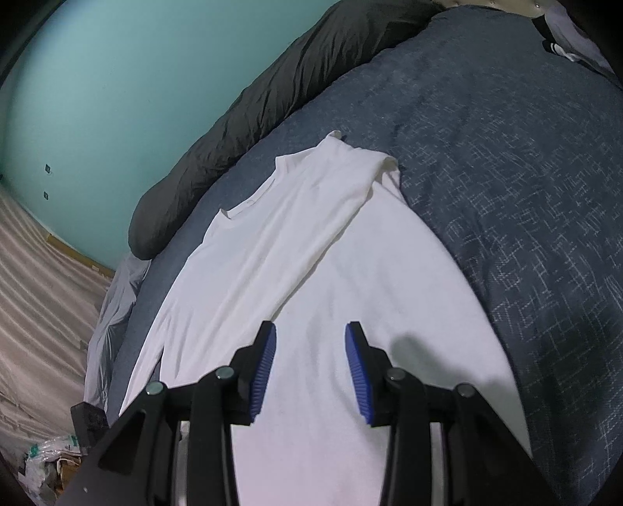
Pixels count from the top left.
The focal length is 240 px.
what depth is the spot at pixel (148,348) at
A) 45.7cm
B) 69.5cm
A
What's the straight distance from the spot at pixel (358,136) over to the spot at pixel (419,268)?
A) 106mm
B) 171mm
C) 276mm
C
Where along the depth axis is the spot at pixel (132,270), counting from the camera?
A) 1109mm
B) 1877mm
A
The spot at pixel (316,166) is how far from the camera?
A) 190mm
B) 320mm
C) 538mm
B
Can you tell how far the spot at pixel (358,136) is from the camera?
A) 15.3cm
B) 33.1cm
B
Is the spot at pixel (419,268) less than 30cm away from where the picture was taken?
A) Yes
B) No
A
